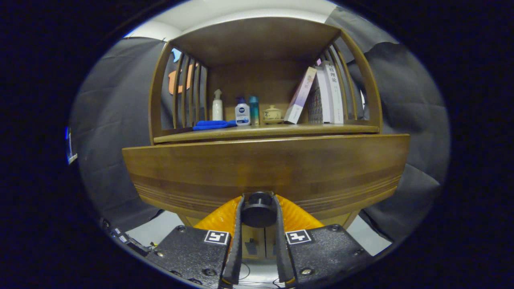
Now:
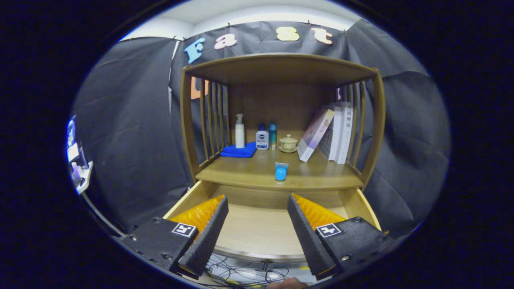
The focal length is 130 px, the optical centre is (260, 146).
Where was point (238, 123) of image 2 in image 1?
[216, 99]
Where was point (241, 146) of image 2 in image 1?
[218, 119]
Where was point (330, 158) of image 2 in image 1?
[324, 119]
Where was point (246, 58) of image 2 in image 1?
[222, 25]
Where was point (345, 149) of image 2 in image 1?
[338, 105]
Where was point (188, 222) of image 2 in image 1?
on the gripper
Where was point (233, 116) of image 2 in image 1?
[211, 97]
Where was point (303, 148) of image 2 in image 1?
[290, 110]
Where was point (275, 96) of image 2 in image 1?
[254, 71]
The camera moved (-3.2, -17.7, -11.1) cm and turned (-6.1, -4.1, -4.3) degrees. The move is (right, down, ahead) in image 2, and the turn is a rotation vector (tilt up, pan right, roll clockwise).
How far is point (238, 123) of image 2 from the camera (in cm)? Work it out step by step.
Same point in image 1: (216, 99)
Lens distortion: too large to triangulate
Depth ≈ 60.2 cm
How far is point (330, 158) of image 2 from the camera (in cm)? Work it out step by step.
Same point in image 1: (324, 119)
Lens distortion: too large to triangulate
Depth ≈ 46.2 cm
